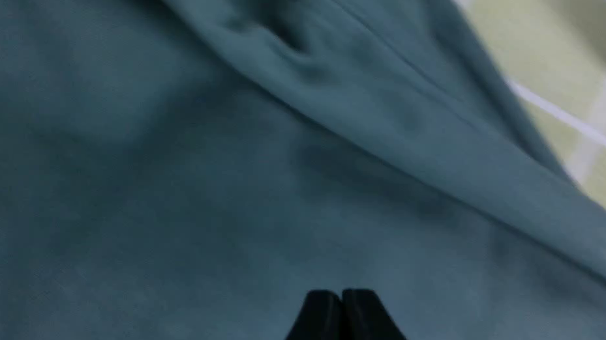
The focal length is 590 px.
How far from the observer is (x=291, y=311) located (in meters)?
0.194

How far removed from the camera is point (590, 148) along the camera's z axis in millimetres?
207

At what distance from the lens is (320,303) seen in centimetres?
10.8

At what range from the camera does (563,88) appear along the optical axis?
0.209m

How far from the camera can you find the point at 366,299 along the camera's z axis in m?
0.111

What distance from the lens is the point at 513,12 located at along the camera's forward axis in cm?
21.2
